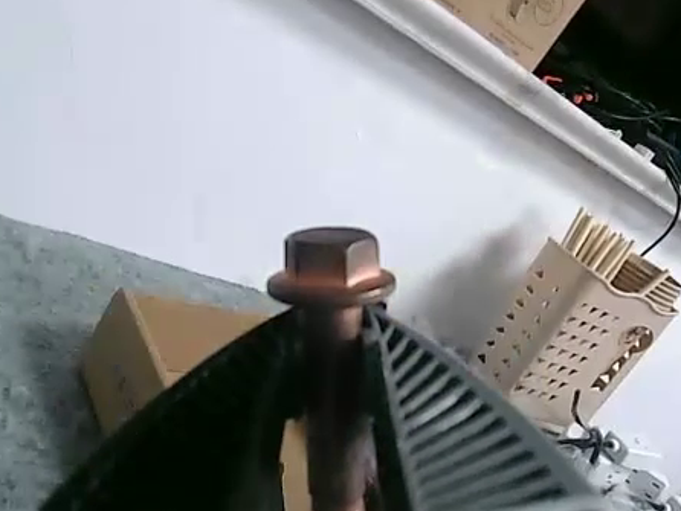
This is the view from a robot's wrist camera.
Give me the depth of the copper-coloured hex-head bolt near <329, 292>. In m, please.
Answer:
around 0.113 m
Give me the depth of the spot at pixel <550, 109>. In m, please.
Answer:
around 0.575 m
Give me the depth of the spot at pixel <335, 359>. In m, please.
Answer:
around 0.116 m
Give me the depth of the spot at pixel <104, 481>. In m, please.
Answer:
around 0.089 m
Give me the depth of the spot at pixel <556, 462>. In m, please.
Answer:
around 0.088 m
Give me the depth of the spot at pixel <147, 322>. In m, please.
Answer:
around 0.366 m
